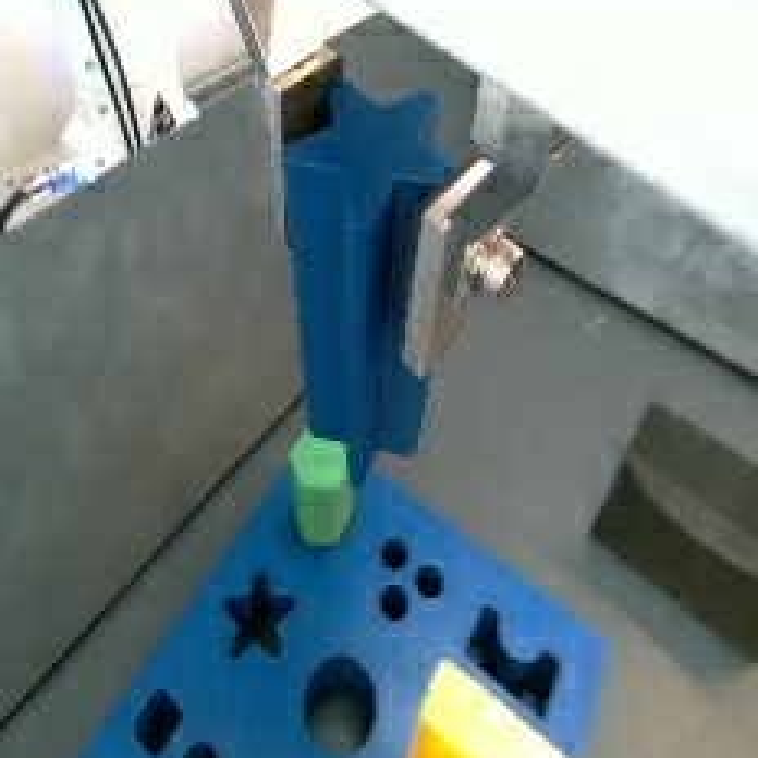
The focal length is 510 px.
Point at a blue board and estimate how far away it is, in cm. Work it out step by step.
Pixel: (279, 625)
Edge pixels: (171, 633), (593, 633)
Size in pixels = 593 - 171 = 422 px
True size ≈ 26.4 cm
Distance = focal length * true size / size in pixels = 510 * 26.4 / 422 = 31.9 cm
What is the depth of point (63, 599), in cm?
35.9
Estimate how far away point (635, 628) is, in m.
0.368
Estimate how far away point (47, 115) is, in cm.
80.0
